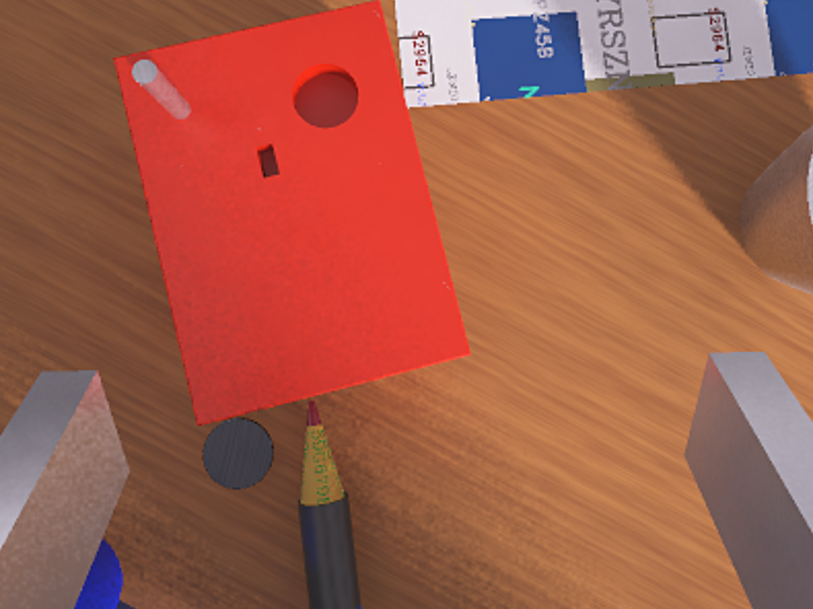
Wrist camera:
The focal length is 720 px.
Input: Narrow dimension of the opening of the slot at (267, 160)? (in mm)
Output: 4 millimeters
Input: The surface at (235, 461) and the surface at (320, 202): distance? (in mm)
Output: 100 millimeters
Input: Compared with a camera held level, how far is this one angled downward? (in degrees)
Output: 87°
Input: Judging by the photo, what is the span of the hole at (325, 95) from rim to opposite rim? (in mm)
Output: 17 millimeters
